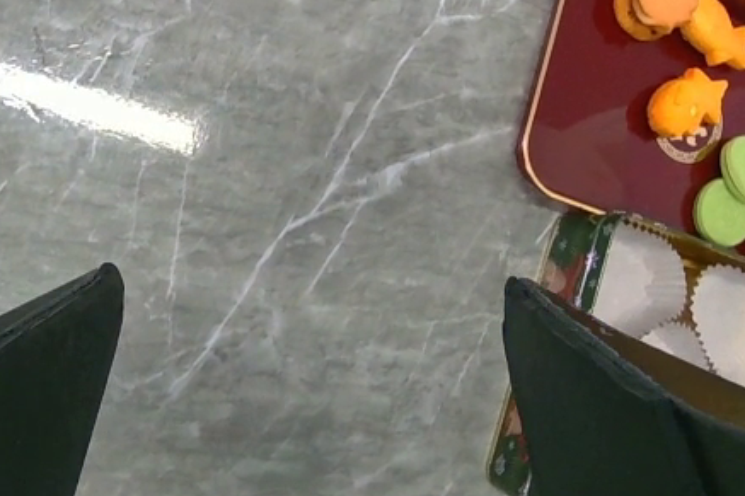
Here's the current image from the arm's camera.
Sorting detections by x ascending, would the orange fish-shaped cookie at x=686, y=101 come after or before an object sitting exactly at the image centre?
after
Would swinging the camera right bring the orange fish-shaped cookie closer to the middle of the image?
yes
